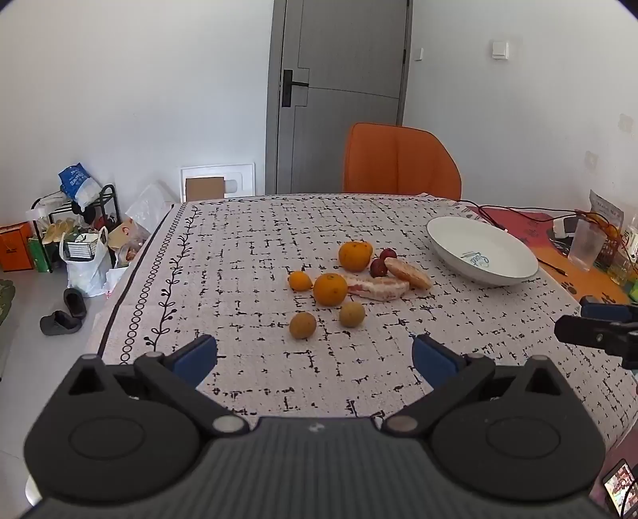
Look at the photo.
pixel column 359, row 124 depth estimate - 0.88 m
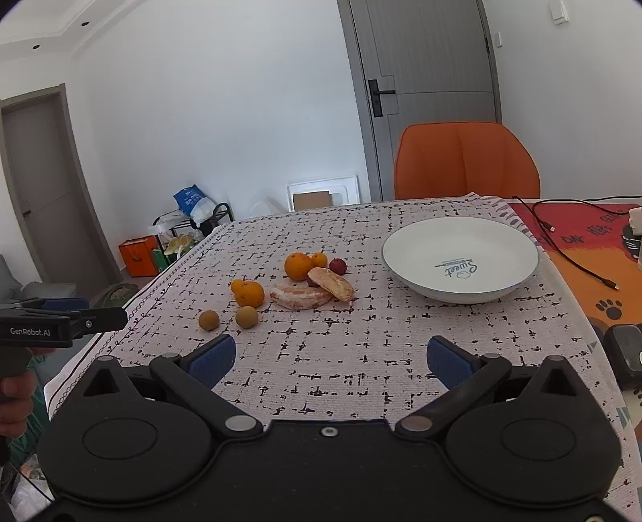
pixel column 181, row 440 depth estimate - 0.05 m
